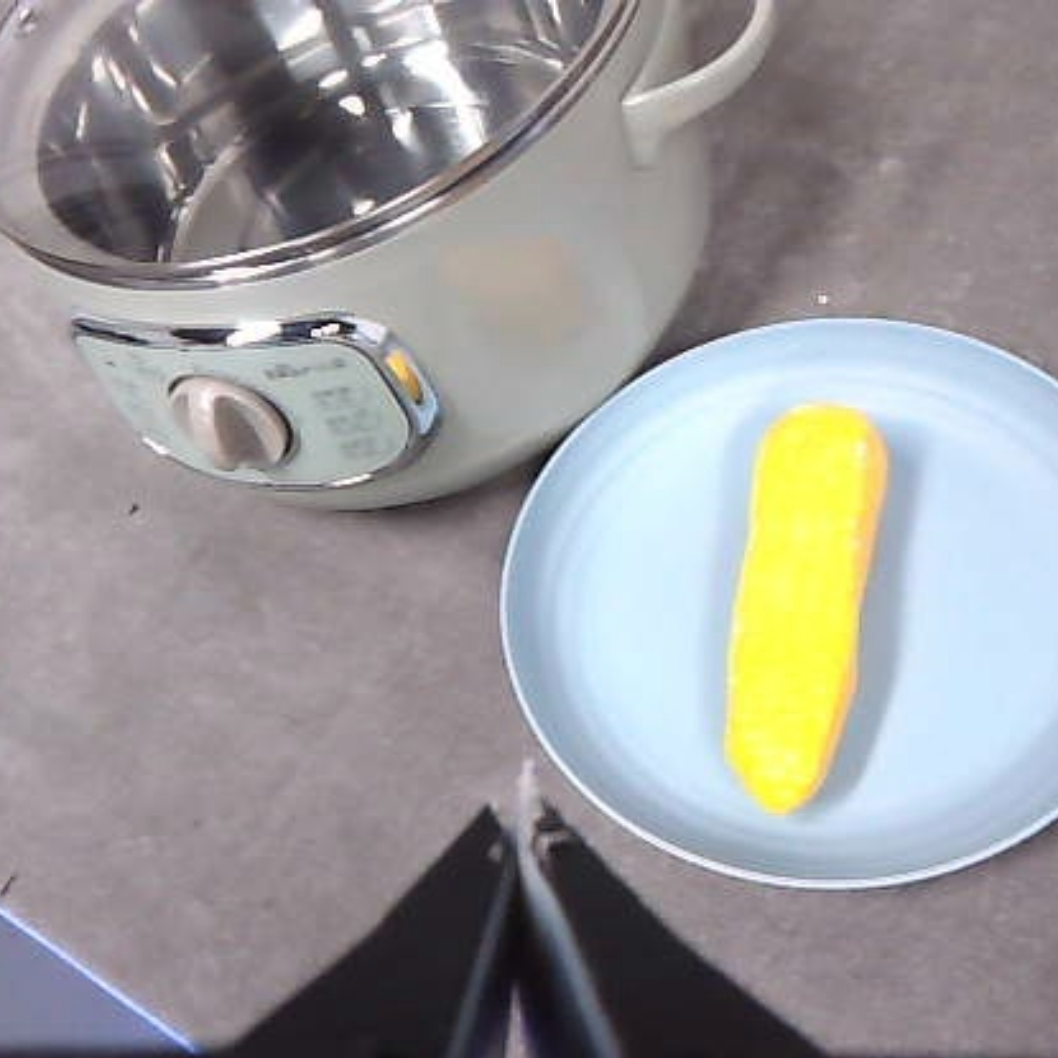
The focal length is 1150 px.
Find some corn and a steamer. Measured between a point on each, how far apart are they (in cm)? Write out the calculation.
Corn: pixel (804, 600), depth ~ 33.9 cm
Steamer: pixel (370, 230), depth ~ 32.1 cm
Difference across the image ~ 16.2 cm
Depth difference = 33.9 - 32.1 = 1.8 cm
Distance = sqrt(difference across the image**2 + depth difference**2) = sqrt(16.2**2 + 1.8**2) = 16.3 cm
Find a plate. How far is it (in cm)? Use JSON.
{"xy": [1013, 511], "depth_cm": 37.0}
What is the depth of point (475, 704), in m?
0.391
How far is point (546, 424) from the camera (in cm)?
40.1
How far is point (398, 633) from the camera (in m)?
0.412
